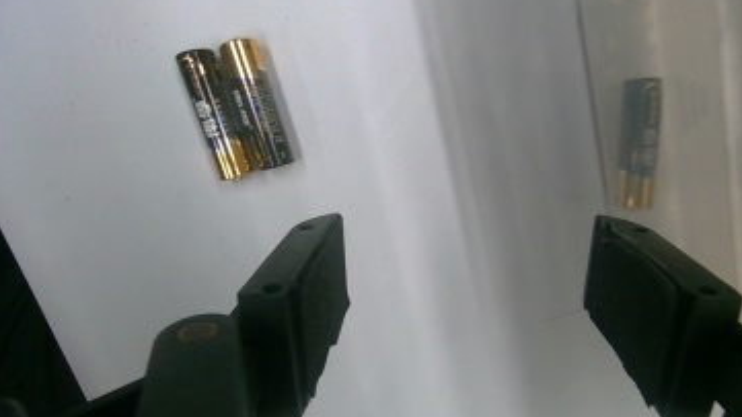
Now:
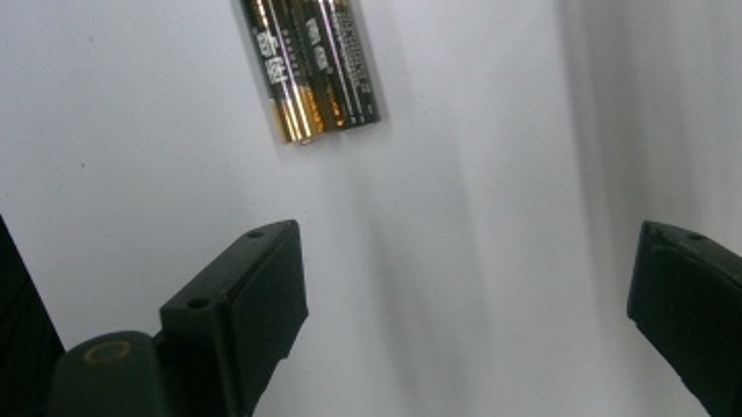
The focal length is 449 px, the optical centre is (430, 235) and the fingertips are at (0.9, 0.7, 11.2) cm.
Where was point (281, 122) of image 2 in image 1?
[217, 165]
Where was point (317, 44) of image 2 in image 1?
[241, 107]
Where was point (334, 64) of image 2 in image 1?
[254, 123]
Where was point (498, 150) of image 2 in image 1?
[390, 180]
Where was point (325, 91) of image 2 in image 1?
[249, 141]
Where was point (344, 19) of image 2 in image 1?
[261, 89]
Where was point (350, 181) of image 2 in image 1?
[276, 207]
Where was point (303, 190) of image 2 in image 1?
[239, 214]
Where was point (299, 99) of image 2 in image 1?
[229, 148]
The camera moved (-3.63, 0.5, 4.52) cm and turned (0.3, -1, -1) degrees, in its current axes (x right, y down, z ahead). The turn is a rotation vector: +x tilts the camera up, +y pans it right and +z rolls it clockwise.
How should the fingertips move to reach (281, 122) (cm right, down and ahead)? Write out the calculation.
In image 1: (217, 165)
Lens distortion: small
Without the rotation = (217, 165) rotated by (-0.3, 1, 1) degrees = (228, 164)
Shift in x = 228 - 281 = -53 px
Pixels from centre = 228 - 430 = -202 px
Depth = (focal length * move right - pixels from centre * move ahead) / shift = (449 * (-3.63) - (-202) * 4.52) / (-53) = (-1629.87 - (-913.04)) / (-53) = -716.83 / (-53) = 13.5 cm
Right of the camera = (x - centre x) * depth / focal length = (281 - 430) * 13.5 / 449 = -4.5 cm
Down from the camera = (y - centre y) * depth / focal length = (122 - 235) * 13.5 / 449 = -3.4 cm
Offset = (right, down, depth) - fingertips = (-4.5, -3.4, 13.5) - (0.9, 0.7, 11.2) = (-5.4, -4.1, 2.3) cm
Between the fingers? no
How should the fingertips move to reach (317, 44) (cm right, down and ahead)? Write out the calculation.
In image 1: (241, 107)
Lens distortion: small
Without the rotation = (241, 107) rotated by (-0.3, 1, 1) degrees = (253, 107)
Shift in x = 253 - 317 = -64 px
Pixels from centre = 253 - 430 = -177 px
Depth = (focal length * move right - pixels from centre * move ahead) / shift = (449 * (-3.63) - (-177) * 4.52) / (-64) = (-1629.87 - (-800.04)) / (-64) = -829.83 / (-64) = 13.0 cm
Right of the camera = (x - centre x) * depth / focal length = (317 - 430) * 13.0 / 449 = -3.3 cm
Down from the camera = (y - centre y) * depth / focal length = (44 - 235) * 13.0 / 449 = -5.5 cm
Offset = (right, down, depth) - fingertips = (-3.3, -5.5, 13.0) - (0.9, 0.7, 11.2) = (-4.2, -6.2, 1.8) cm
Between the fingers? no
